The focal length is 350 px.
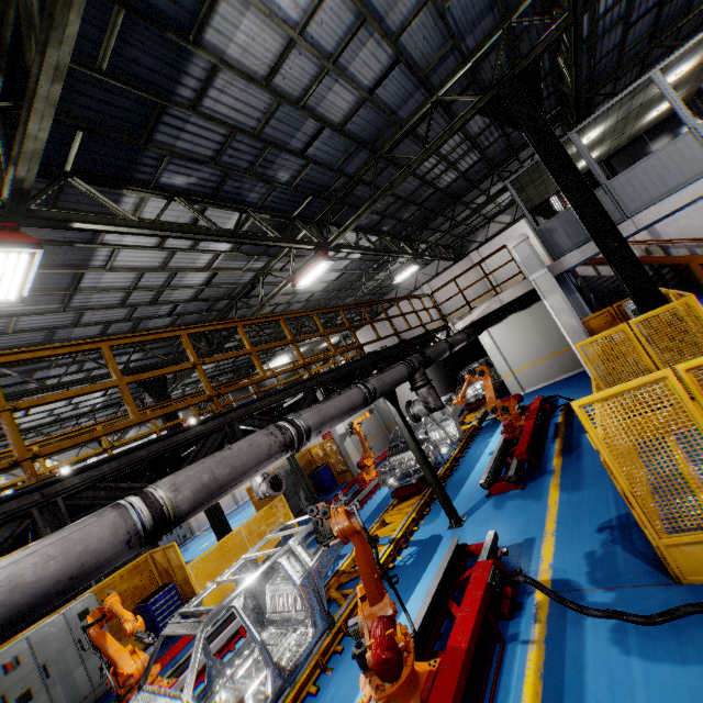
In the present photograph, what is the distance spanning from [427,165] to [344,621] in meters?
12.8

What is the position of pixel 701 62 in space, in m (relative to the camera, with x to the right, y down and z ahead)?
(9.94, -8.22, 9.98)

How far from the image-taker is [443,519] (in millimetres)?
8242

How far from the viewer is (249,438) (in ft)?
14.4

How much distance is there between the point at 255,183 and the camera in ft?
28.2

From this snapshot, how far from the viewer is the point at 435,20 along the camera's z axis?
688 cm

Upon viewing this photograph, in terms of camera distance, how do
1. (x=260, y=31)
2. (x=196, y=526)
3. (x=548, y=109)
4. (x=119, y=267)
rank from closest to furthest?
(x=260, y=31)
(x=119, y=267)
(x=548, y=109)
(x=196, y=526)

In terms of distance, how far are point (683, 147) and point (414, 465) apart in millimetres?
10831

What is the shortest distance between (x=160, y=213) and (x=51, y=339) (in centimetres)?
641

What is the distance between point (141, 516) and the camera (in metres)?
3.15

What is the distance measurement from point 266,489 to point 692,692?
7908mm

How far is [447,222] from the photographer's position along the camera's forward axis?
18.8 m

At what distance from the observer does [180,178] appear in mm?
7320

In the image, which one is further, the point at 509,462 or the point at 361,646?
the point at 509,462

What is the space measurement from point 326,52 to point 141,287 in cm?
770

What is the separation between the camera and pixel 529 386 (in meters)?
15.3

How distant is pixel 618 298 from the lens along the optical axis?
19656 millimetres

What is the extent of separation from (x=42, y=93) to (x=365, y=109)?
6.32 metres

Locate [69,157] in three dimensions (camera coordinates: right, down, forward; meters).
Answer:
(-4.59, -3.16, 5.73)

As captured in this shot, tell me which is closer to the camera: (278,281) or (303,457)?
(278,281)

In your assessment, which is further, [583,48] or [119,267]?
[583,48]

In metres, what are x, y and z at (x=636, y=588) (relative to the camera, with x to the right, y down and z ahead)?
(3.34, 2.77, 4.11)

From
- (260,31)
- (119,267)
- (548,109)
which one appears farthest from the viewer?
(548,109)
